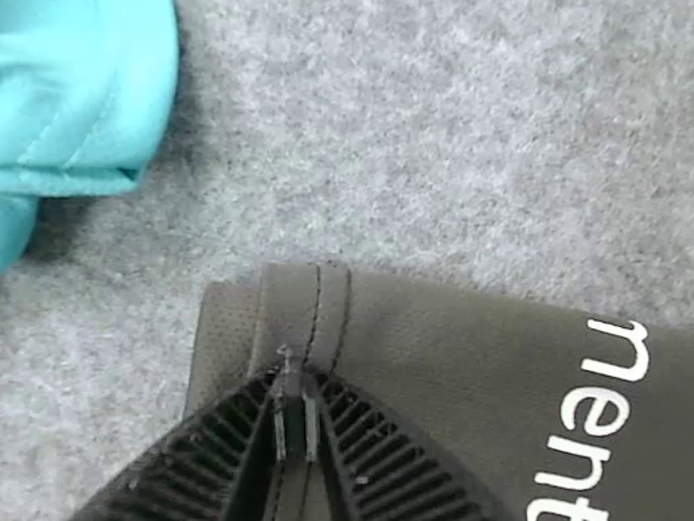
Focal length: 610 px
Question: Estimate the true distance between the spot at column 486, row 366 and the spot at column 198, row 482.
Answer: 6.3 cm

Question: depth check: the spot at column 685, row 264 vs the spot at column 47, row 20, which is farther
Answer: the spot at column 685, row 264

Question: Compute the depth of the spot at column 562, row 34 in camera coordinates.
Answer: 13.8 cm

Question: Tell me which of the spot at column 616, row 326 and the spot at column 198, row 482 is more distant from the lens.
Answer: the spot at column 616, row 326

